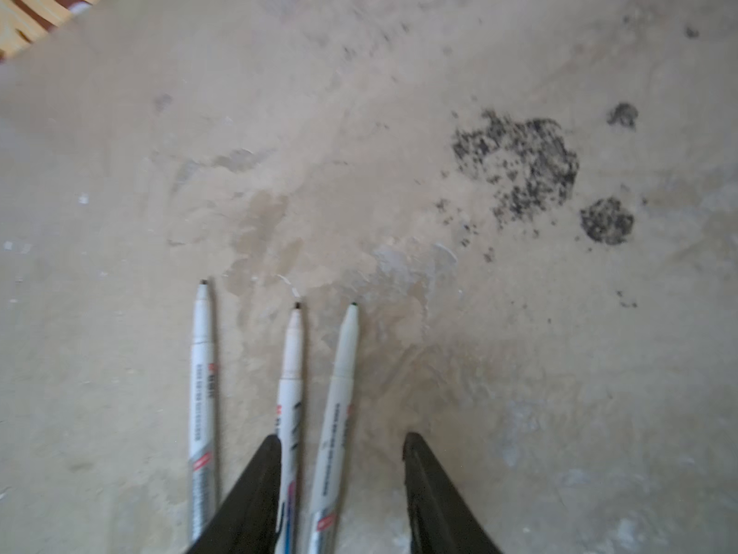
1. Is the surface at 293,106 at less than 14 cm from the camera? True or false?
false
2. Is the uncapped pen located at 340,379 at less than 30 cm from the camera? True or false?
true
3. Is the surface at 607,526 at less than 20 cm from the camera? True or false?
true
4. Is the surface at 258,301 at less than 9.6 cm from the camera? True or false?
false
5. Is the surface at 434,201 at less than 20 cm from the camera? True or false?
true
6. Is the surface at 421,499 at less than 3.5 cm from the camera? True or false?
false
